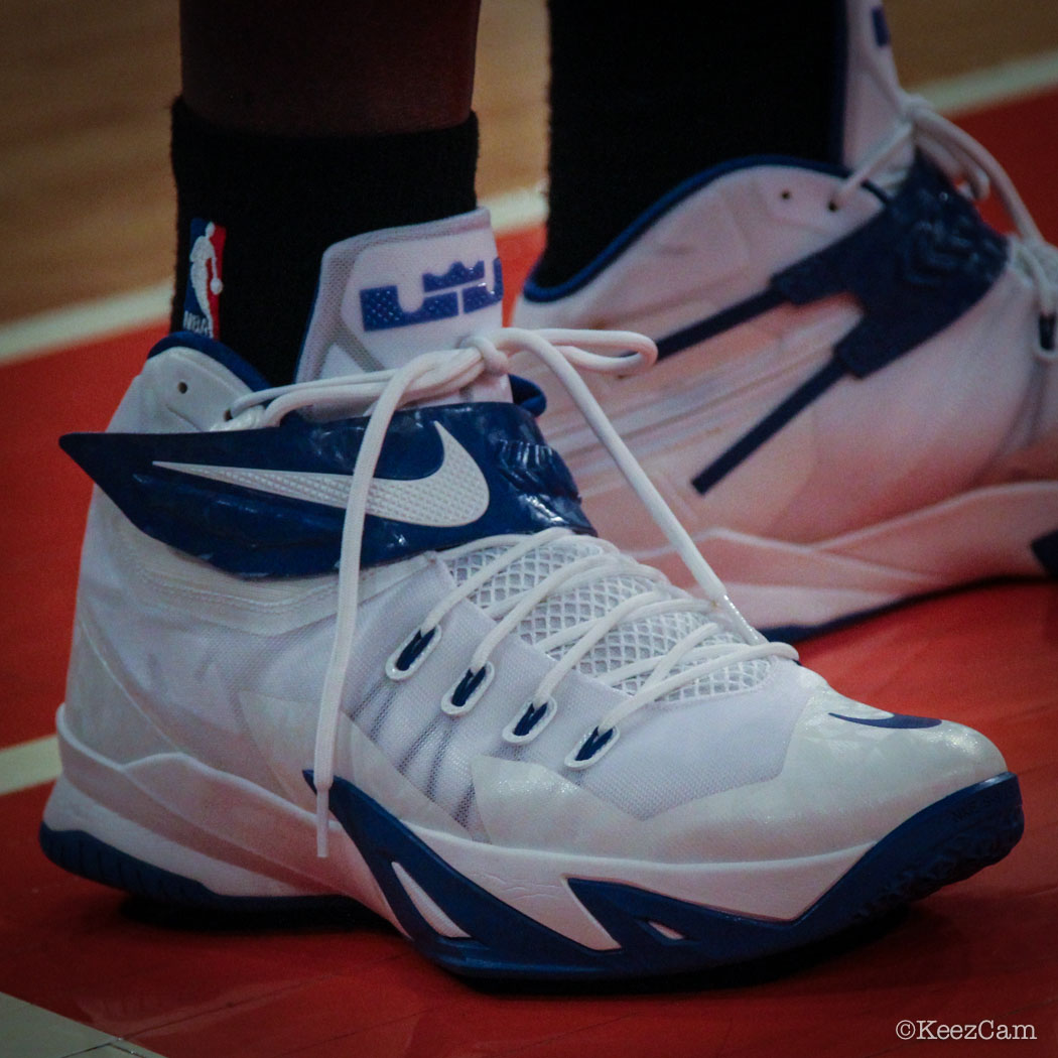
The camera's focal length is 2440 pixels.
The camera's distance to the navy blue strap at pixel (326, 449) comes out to 76 cm.
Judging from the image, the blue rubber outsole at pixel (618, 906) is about 28 cm long.
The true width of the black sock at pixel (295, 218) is 10 cm.
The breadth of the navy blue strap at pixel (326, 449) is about 5 cm.
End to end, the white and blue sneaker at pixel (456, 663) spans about 30 cm.
